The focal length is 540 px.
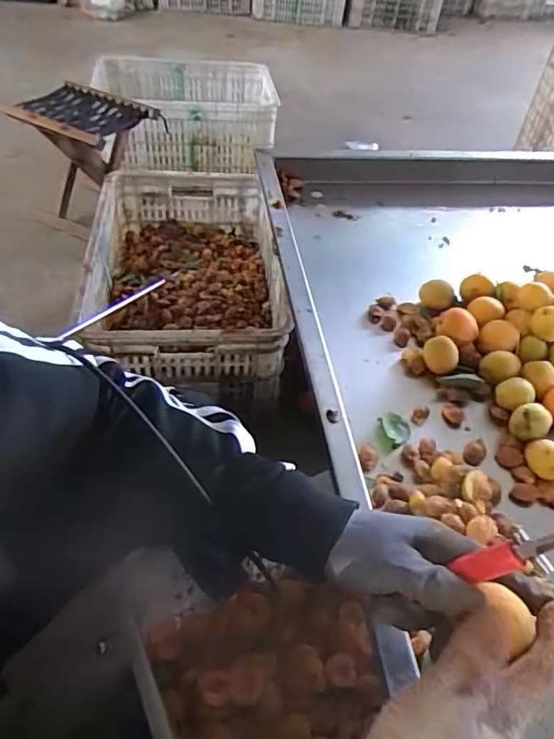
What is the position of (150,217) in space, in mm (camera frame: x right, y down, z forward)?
(-291, -350, 1235)

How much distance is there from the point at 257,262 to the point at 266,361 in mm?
328

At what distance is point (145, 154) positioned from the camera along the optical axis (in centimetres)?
151.1

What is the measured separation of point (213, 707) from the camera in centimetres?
70.7

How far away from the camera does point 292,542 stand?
0.388 meters

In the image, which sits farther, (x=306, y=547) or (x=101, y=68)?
(x=101, y=68)

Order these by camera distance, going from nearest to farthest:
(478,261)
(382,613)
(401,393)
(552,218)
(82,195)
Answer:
(382,613), (401,393), (478,261), (552,218), (82,195)

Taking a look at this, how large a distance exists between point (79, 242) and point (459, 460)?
115.1 cm

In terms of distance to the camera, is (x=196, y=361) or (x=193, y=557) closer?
(x=193, y=557)

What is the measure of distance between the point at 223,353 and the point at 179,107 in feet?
2.772

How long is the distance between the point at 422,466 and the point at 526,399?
15.8 centimetres

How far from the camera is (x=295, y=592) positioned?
2.770 feet

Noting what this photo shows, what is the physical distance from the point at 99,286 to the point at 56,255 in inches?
17.37

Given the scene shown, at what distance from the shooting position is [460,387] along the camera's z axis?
645 millimetres

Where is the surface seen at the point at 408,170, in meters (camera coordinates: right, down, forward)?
(0.243, -0.368, 0.974)

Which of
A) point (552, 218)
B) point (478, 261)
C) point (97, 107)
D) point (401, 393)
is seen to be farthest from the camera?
point (97, 107)

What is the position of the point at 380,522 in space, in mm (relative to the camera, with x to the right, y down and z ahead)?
(70, 103, 365)

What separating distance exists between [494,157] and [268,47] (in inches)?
65.35

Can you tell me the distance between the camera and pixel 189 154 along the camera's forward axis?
5.068 feet

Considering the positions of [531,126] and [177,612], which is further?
[531,126]

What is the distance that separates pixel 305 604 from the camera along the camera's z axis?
0.822m

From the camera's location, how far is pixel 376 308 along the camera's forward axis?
28.97 inches

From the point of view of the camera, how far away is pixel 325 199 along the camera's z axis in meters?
0.923
